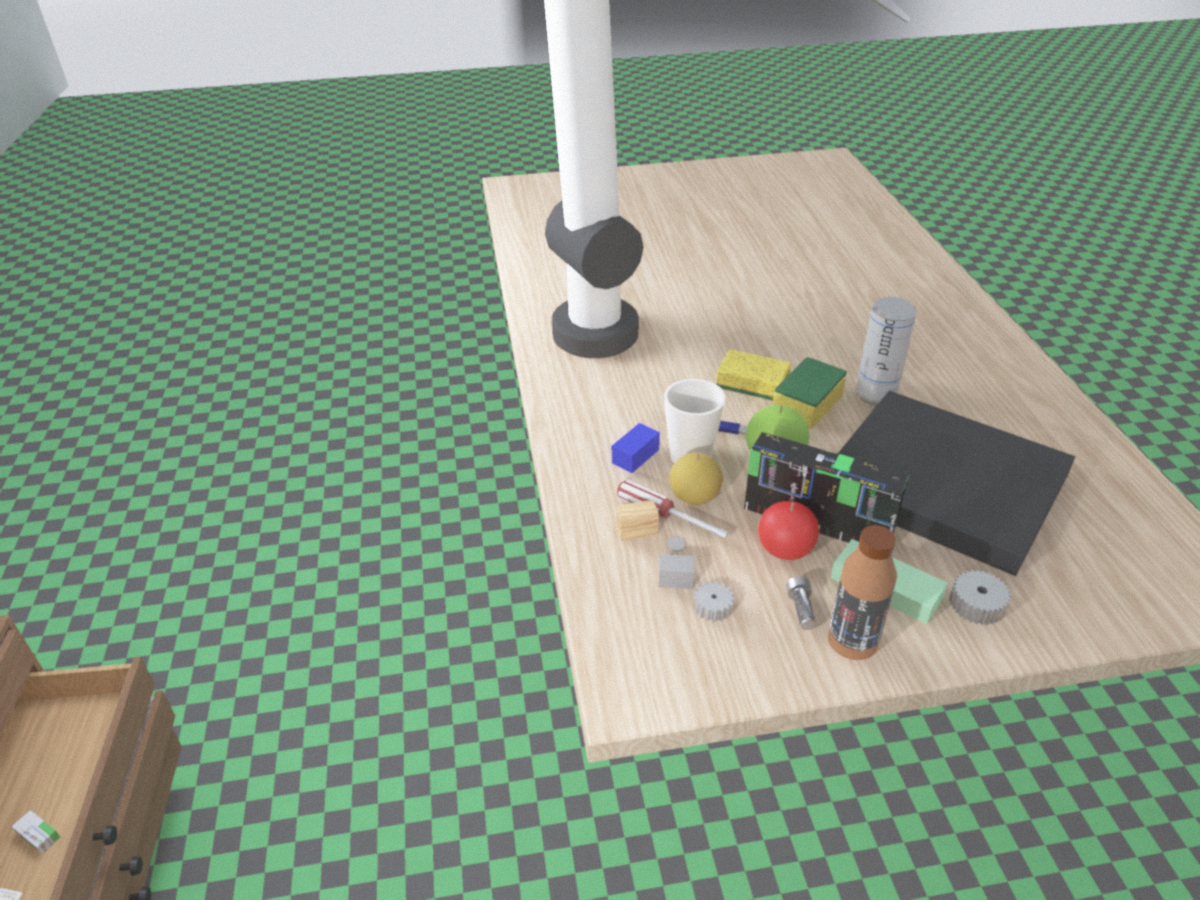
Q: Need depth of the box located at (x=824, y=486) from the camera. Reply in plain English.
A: The camera is 98.7 cm from the box located at (x=824, y=486).
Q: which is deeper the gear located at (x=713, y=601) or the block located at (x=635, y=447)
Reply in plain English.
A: That would be the block.
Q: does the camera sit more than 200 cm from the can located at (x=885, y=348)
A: no
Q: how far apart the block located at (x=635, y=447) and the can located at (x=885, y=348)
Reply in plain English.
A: Around 33.4 cm.
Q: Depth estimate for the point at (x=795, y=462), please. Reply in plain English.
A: About 98.7 cm from the camera.
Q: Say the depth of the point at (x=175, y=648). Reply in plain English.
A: The camera is 204.5 cm from the point at (x=175, y=648).
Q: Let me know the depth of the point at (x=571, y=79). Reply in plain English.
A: The point at (x=571, y=79) sits about 107.5 cm away.
